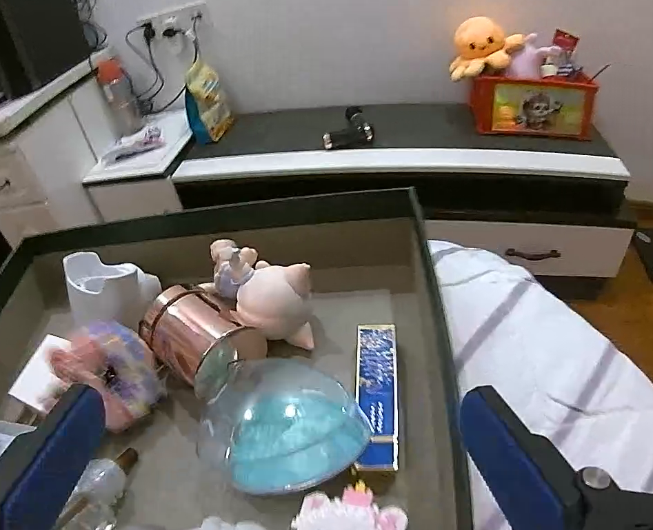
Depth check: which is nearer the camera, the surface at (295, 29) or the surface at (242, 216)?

the surface at (242, 216)

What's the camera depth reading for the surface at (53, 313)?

27.3 cm

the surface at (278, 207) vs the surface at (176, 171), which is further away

the surface at (176, 171)

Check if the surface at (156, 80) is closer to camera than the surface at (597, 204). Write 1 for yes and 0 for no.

0

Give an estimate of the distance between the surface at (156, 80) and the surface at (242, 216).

121.3 cm

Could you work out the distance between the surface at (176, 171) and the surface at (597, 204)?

108.8 cm

